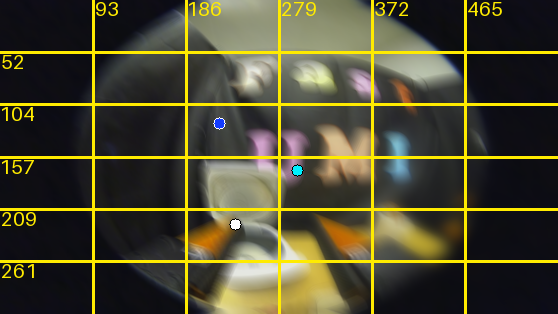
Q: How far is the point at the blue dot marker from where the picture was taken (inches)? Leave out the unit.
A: 29.7
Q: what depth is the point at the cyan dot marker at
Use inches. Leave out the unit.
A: 29.3
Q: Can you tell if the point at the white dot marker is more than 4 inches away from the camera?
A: yes
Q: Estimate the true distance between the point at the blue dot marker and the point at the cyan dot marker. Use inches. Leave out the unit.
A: 21.5
